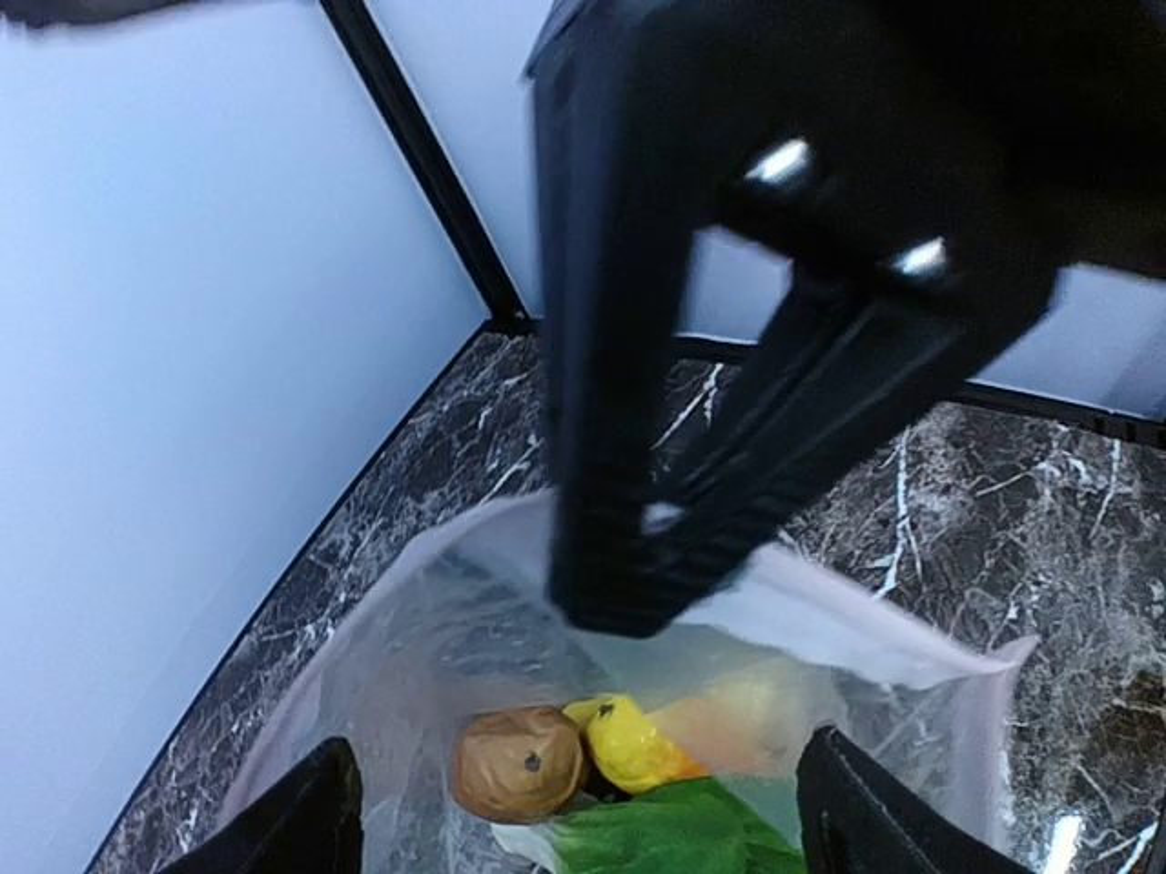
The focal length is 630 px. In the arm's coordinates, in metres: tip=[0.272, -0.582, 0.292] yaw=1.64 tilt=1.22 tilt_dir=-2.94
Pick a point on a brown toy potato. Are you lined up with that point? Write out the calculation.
Brown toy potato: at (520, 760)
Going straight down, the gripper lands at: (749, 870)
Error right in the image ~ -0.078 m
Error up in the image ~ 0.047 m
Image right, in the arm's axes = (cos(yaw), sin(yaw)) = (cos(1.64), sin(1.64)) = (-0.069, 0.998)
Image up, in the arm's axes = (-sin(yaw), cos(yaw)) = (-0.998, -0.069)
Move = error right * image right + error up * image up = -0.078 * (-0.069, 0.998) + 0.047 * (-0.998, -0.069) = (-0.042, -0.081) m
New position = tip + move = (0.272, -0.582) + (-0.042, -0.081) = (0.230, -0.663) m
Distance to move = sqrt((-0.042)**2 + (-0.081)**2) = 0.091 m
Lined up (within 0.02 m)? 0.091 >= 0.02, so no
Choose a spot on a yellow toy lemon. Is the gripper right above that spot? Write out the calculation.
Yellow toy lemon: at (633, 754)
Going straight down, the gripper lands at: (749, 870)
Error right in the image ~ -0.032 m
Error up in the image ~ 0.047 m
Image right, in the arm's axes = (cos(yaw), sin(yaw)) = (cos(1.64), sin(1.64)) = (-0.069, 0.998)
Image up, in the arm's axes = (-sin(yaw), cos(yaw)) = (-0.998, -0.069)
Move = error right * image right + error up * image up = -0.032 * (-0.069, 0.998) + 0.047 * (-0.998, -0.069) = (-0.045, -0.035) m
New position = tip + move = (0.272, -0.582) + (-0.045, -0.035) = (0.227, -0.617) m
Distance to move = sqrt((-0.045)**2 + (-0.035)**2) = 0.057 m
Lined up (within 0.02 m)? 0.057 >= 0.02, so no
